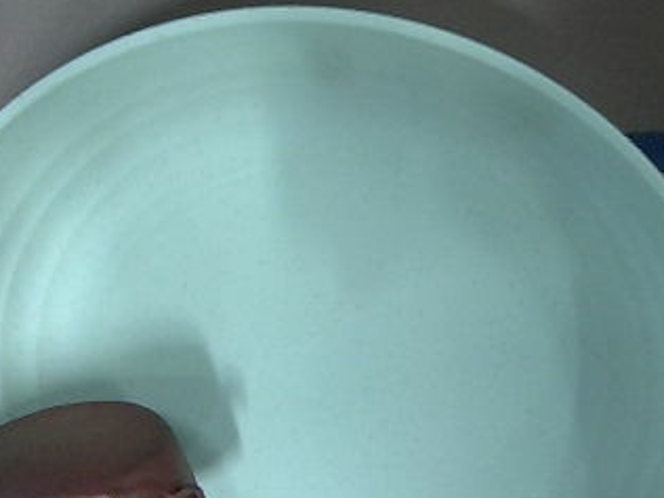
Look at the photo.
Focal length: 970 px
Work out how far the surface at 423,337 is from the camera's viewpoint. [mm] 241 millimetres.
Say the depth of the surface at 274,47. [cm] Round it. 20 centimetres.
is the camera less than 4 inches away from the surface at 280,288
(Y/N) N.
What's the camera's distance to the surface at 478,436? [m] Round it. 0.25 metres.
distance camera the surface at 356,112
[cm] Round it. 22 centimetres.
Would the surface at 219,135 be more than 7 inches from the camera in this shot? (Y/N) Y.
